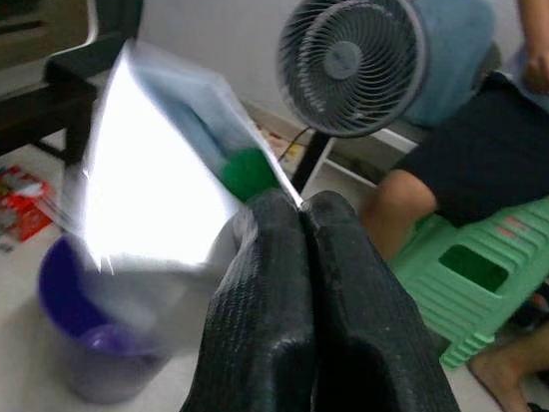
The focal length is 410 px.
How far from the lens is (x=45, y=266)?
0.672 meters

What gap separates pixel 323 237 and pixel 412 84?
0.607 meters

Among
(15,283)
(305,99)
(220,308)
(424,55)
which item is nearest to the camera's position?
(220,308)

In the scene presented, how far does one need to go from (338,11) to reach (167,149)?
0.618 metres

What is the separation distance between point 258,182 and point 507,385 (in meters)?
1.235

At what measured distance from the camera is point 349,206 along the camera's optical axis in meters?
0.090

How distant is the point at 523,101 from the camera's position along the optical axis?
2.790 feet

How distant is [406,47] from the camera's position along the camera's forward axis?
0.608 metres

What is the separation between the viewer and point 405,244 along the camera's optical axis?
1.018 metres

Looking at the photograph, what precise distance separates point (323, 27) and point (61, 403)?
2.808ft

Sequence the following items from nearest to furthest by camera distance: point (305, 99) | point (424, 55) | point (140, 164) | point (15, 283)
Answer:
1. point (140, 164)
2. point (424, 55)
3. point (305, 99)
4. point (15, 283)

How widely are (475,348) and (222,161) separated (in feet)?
3.854

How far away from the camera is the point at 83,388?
70.6cm

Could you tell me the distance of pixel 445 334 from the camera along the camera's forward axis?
1.103 metres

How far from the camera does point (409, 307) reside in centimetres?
6.5

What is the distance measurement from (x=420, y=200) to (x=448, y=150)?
0.124m

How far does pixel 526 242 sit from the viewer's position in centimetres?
93.2

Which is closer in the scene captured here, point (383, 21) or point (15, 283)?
point (383, 21)

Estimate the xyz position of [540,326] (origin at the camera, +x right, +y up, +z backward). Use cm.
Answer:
(66.1, -30.0, -103.3)

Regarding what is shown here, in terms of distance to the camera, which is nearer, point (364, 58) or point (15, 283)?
point (364, 58)

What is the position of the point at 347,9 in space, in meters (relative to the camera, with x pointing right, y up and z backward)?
(0.116, 0.312, -0.630)

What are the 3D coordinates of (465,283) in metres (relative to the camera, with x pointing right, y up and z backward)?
(0.467, -0.190, -1.008)

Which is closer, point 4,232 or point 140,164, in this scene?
point 140,164
